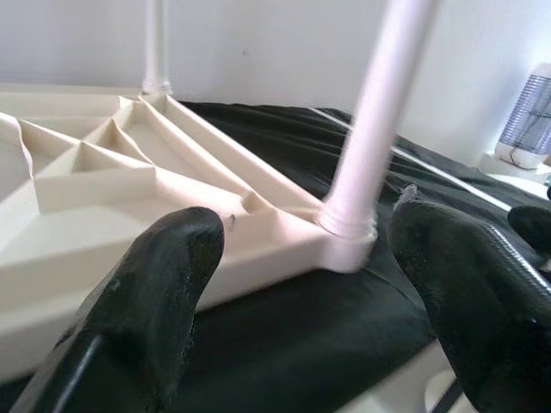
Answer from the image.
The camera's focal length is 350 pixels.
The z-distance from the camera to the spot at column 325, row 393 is two hundred three millimetres.
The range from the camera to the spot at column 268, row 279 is two hundred seventy-one millimetres.
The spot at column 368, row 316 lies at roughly two hundred sixty-one millimetres from the camera.
